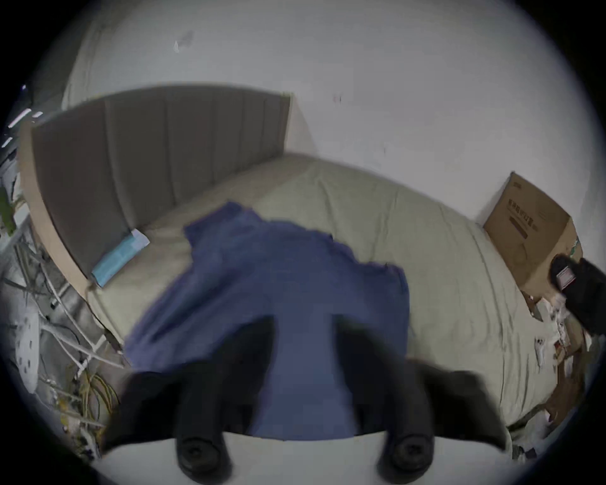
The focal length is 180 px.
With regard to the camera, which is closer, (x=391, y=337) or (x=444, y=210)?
(x=391, y=337)

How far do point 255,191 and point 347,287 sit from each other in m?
0.373

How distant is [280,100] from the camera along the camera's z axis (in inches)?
26.70

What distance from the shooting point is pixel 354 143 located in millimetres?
902

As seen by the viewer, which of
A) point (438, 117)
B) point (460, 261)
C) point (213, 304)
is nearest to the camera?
point (213, 304)

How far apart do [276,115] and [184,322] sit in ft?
2.891

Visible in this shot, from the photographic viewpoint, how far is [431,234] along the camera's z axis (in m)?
0.508

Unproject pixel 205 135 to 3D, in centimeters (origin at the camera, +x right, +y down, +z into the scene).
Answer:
(-27.5, -30.5, 39.8)

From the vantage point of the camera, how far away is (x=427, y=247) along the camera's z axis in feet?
1.446

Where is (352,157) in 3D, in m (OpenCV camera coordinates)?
(0.289, -0.509, 0.956)

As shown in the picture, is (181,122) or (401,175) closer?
(181,122)

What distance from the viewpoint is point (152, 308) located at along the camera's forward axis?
189mm

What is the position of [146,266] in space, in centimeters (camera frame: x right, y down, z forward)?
(-28.6, 4.2, 24.4)

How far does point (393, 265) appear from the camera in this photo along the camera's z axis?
0.358 metres

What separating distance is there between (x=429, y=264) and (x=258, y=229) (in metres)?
0.425

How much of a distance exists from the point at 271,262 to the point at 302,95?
101.3 cm

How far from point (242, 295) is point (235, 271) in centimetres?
4.7

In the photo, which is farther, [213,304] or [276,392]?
[213,304]

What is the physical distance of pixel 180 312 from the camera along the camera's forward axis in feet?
0.652

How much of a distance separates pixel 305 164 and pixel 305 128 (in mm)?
360

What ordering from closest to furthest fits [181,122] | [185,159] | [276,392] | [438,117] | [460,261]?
[276,392] → [181,122] → [185,159] → [460,261] → [438,117]

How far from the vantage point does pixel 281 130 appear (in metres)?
0.813

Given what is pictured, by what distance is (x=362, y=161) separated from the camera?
0.953 metres
